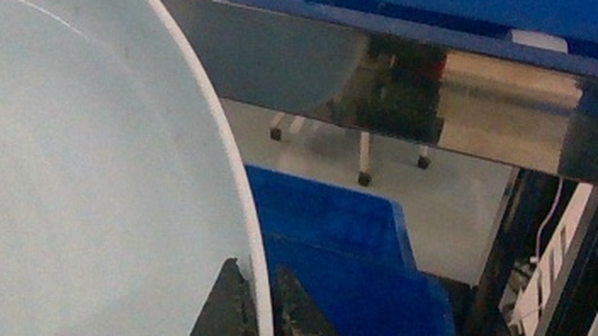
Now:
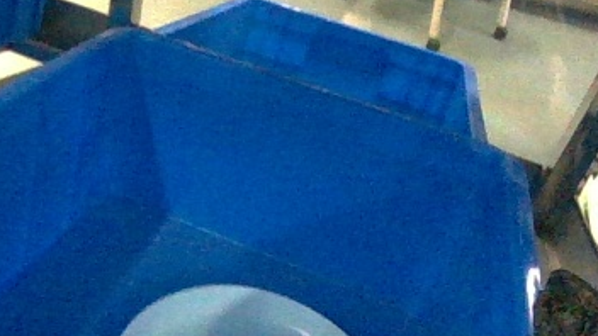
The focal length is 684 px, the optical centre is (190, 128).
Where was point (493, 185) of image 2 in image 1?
[423, 306]
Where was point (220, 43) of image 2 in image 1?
hidden
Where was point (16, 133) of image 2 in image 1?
hidden
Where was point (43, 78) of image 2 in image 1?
hidden
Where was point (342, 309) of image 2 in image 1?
out of view
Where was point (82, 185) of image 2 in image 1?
hidden
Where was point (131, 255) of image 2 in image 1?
out of view
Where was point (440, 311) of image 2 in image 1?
out of view
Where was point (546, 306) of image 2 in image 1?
on the gripper
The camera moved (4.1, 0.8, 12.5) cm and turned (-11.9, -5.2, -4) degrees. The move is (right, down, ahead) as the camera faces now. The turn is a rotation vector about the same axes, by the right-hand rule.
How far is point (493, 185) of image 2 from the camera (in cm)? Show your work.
Match in image 1: (423, 306)
Lens distortion: small
Without the rotation = (423, 306) rotated by (11.9, 5.2, 4) degrees = (477, 181)
Shift in x = 477 - 493 = -16 px
Pixels from centre = 477 - 190 = 287 px
Depth = (focal length * move right - pixels from centre * move ahead) / shift = (684 * 4.1 - 287 * 12.5) / (-16) = (2804.4 - 3587.5) / (-16) = -783.1 / (-16) = 48.9 cm
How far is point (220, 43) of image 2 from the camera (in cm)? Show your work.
Match in image 1: hidden, so can't triangulate
Depth ≈ 88.3 cm
